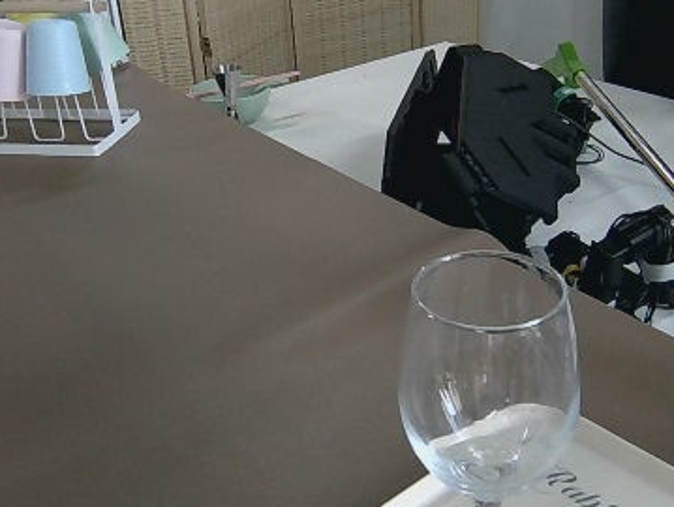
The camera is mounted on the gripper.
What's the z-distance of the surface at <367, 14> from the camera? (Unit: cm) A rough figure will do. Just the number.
236
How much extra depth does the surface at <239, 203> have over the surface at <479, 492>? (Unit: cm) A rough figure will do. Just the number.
53
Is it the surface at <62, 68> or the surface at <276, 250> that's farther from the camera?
surface at <62, 68>
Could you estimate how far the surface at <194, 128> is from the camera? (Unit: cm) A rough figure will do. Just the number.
112
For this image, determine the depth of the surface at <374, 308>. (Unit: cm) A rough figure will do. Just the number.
72
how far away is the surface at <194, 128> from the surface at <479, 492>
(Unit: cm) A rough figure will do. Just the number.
83
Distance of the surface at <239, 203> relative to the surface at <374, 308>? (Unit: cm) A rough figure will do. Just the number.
25
